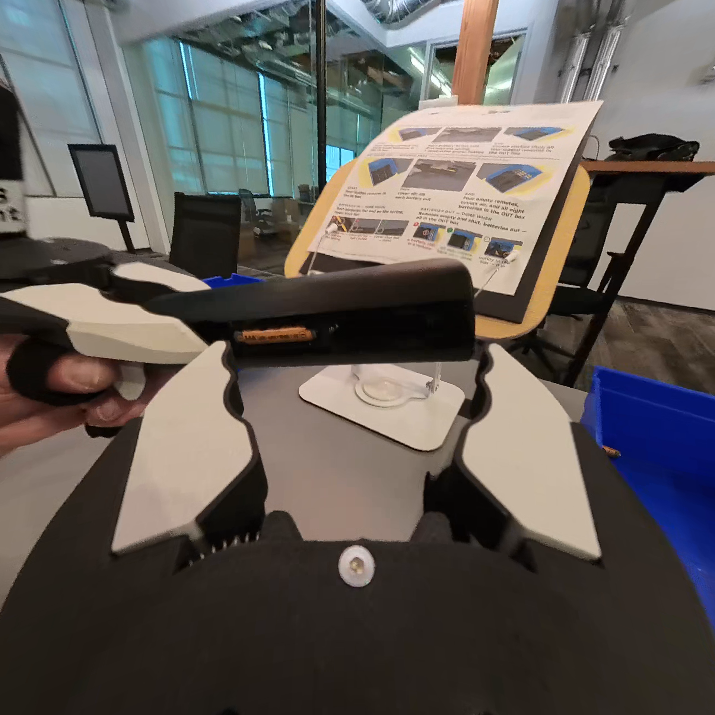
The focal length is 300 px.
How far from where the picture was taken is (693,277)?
3.21 metres

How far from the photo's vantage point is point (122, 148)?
4.14 m

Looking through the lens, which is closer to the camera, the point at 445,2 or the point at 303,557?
the point at 303,557

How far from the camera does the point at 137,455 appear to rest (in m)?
0.07

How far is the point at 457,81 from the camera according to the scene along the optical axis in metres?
2.11

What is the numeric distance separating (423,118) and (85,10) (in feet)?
18.86

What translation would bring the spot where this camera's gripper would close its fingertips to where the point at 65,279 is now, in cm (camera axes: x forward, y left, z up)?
(1.8, 15.8, 3.4)

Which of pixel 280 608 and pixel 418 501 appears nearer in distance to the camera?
pixel 280 608

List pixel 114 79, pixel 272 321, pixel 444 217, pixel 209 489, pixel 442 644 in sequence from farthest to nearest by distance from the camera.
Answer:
1. pixel 114 79
2. pixel 444 217
3. pixel 272 321
4. pixel 209 489
5. pixel 442 644

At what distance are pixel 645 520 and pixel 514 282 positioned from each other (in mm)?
290

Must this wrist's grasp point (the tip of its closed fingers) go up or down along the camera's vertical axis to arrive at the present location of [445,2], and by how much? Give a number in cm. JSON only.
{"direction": "up", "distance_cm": 343.3}

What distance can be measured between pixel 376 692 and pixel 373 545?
1.7 centimetres

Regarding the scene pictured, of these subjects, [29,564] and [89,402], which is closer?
[29,564]

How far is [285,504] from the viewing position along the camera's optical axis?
0.30 m

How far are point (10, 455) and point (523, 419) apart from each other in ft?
1.68

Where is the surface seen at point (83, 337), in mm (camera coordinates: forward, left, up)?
(126, 115, 9)

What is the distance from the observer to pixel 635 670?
0.04 meters

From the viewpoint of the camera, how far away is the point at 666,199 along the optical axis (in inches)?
119.99

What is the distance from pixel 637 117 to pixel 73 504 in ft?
15.49

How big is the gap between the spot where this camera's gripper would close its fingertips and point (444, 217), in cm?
28.6

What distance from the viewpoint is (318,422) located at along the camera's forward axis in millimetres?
407

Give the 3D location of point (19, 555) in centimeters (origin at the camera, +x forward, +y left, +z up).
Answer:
(25.0, 28.2, -16.5)

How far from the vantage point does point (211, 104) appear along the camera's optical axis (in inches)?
185.35

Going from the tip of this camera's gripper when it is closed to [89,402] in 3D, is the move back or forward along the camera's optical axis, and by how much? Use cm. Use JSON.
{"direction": "forward", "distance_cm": 2.8}

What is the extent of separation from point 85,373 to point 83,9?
6070 millimetres

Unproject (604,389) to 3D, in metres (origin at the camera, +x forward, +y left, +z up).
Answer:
(0.366, -0.301, -0.039)

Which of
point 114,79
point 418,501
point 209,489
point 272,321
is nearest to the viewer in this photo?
point 209,489
